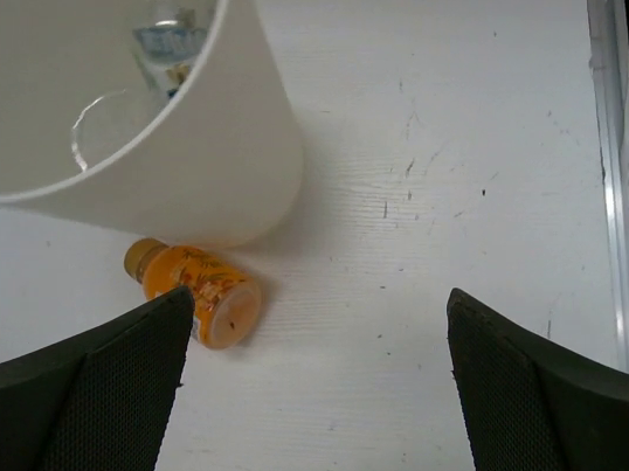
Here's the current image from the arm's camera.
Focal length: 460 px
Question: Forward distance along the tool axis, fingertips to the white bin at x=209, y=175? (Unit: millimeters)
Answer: 106 mm.

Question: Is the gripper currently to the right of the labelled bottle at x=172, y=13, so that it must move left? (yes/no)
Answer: Yes.

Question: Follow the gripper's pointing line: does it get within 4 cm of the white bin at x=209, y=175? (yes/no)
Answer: No.

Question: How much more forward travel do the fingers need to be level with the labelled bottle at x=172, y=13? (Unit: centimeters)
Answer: 21.0 cm.

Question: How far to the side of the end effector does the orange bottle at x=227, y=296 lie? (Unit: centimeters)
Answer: 7.9 cm left.

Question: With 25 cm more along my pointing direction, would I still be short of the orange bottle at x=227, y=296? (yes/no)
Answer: No.

